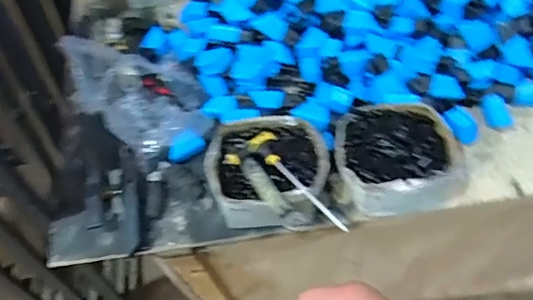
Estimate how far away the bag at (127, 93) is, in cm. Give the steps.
Endpoints: (70, 36), (206, 136)
Real size ≈ 27.4 cm
Apparent size = √((206 - 70)² + (136 - 36)²) = 169 px
Focal length ≈ 500 px
Distance = focal length × real size / apparent size = 500 × 27.4 / 169 = 81.1 cm
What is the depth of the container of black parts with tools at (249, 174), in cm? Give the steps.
Endpoints: (203, 168), (330, 168)
Real size ≈ 18.3 cm
Apparent size = 330 - 203 = 127 px
Distance = focal length × real size / apparent size = 500 × 18.3 / 127 = 72.0 cm
